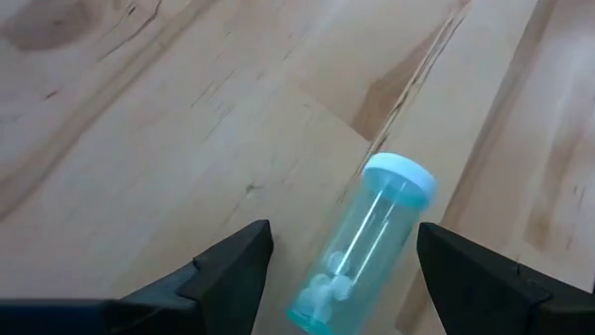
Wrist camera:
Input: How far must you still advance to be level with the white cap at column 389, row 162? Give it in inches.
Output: Around 0.4 in
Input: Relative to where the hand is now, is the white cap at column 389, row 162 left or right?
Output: Right
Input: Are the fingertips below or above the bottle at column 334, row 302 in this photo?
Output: Above
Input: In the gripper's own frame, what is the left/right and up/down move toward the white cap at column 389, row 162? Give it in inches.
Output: Right by 0.6 in, then up by 0.9 in
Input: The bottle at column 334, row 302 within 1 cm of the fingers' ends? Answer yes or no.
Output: No
